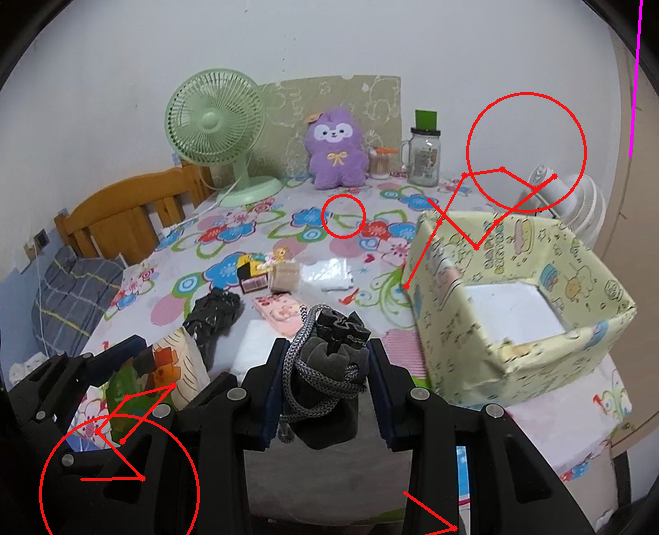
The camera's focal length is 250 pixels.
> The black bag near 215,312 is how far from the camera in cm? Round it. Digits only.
23
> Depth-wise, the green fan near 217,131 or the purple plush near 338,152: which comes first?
green fan
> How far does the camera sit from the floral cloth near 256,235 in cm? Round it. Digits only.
42
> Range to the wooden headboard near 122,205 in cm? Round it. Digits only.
67
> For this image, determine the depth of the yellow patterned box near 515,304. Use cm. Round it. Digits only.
23
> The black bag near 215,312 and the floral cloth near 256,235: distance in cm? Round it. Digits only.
22
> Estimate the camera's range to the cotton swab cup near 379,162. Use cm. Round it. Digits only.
57
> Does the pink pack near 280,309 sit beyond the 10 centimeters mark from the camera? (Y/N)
Y
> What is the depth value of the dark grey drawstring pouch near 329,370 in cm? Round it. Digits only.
10
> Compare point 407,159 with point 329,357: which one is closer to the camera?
point 329,357
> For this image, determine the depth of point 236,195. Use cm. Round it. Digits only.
54
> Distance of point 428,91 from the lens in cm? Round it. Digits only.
50
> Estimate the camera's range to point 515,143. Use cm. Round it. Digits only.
55
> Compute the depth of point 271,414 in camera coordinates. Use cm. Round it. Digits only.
8
